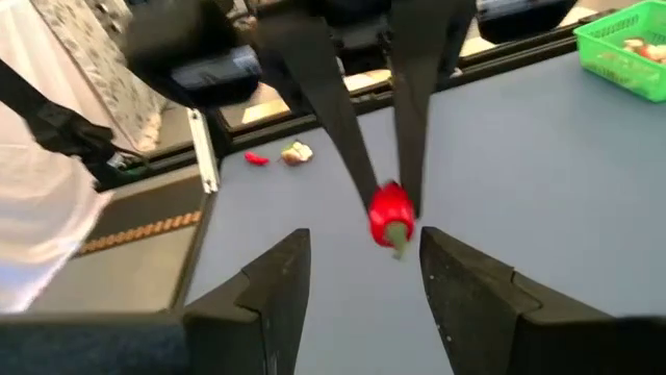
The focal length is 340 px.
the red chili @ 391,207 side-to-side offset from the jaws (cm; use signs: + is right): 0.9
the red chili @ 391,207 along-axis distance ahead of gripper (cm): 0.7
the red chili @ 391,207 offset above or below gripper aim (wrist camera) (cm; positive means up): 1.0
